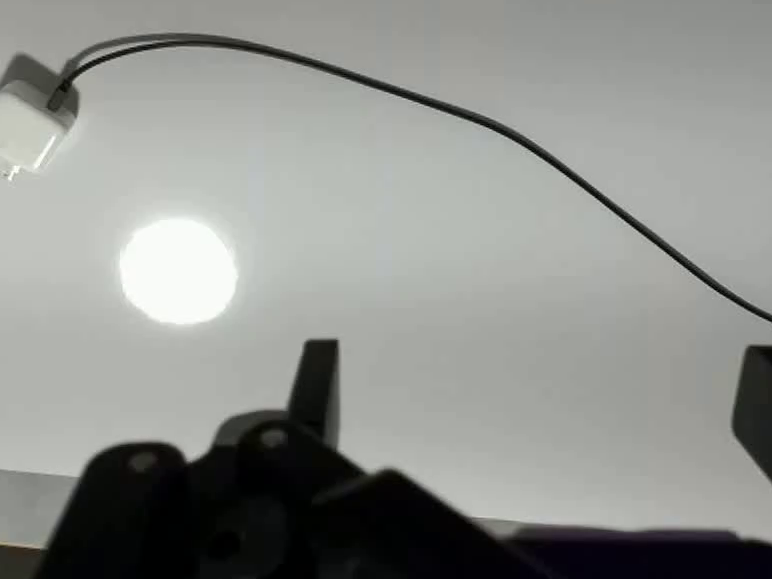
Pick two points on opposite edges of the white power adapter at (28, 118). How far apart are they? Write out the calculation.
Real size: about 5.2 cm
Edge pixels: (0, 156), (47, 94)
Apparent size = sqrt((47 - 0)^2 + (156 - 94)^2) = 78 px
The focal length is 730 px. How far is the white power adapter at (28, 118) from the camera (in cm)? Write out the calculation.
Distance = focal length * real size / apparent size = 730 * 5.2 / 78 = 48.7 cm
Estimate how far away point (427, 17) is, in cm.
48.7
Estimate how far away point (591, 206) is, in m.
0.57
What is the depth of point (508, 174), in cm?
55.0
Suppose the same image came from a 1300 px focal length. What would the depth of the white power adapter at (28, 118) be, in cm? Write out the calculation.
Distance = focal length * real size / apparent size = 1300 * 5.2 / 78 = 86.7 cm
